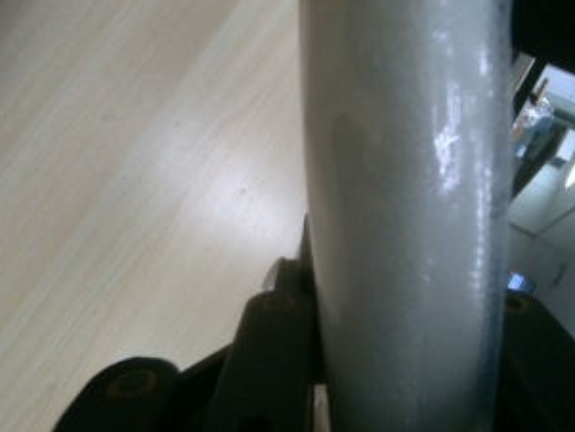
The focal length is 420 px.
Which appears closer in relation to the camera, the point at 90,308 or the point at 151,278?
the point at 90,308

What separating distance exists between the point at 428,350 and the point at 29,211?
19.8 centimetres

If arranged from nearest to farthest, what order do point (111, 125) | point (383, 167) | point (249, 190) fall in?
point (383, 167), point (111, 125), point (249, 190)

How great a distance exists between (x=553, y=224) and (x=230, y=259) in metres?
3.834

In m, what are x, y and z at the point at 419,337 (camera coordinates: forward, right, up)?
(0.060, 0.020, -0.018)

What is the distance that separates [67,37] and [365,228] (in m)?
0.168

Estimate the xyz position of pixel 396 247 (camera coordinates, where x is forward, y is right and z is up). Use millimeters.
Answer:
(59, 16, -5)

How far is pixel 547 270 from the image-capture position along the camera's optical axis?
11.222 feet

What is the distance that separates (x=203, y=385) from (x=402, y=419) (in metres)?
0.033

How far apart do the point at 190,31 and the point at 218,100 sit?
0.055 m

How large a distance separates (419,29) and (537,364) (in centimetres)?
5.2

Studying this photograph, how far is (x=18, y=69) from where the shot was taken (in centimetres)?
16.6

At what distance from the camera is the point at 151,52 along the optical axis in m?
0.211

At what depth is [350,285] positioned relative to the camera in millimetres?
63

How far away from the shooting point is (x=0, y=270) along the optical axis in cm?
20.6

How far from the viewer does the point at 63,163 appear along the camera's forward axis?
203mm

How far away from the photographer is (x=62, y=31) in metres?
0.172

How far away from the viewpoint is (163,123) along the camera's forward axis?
0.801 ft

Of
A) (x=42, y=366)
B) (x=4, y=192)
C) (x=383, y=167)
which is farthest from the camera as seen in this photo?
(x=42, y=366)

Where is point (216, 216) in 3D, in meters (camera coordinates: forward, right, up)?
(0.350, -0.057, -0.001)

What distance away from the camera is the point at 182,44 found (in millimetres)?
225

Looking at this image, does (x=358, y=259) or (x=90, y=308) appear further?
(x=90, y=308)
